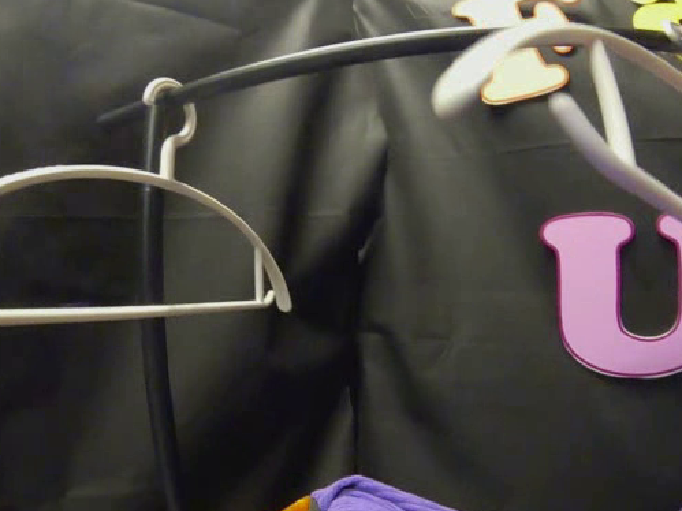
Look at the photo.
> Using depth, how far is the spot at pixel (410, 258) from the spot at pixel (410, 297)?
about 79 millimetres
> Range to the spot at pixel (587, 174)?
about 620 millimetres
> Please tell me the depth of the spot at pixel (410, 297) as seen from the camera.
about 780 millimetres
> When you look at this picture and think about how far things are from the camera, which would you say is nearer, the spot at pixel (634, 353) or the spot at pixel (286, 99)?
the spot at pixel (634, 353)
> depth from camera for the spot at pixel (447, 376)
about 722 millimetres
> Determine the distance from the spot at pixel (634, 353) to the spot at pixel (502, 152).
about 435 millimetres
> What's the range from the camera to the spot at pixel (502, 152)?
about 711 millimetres
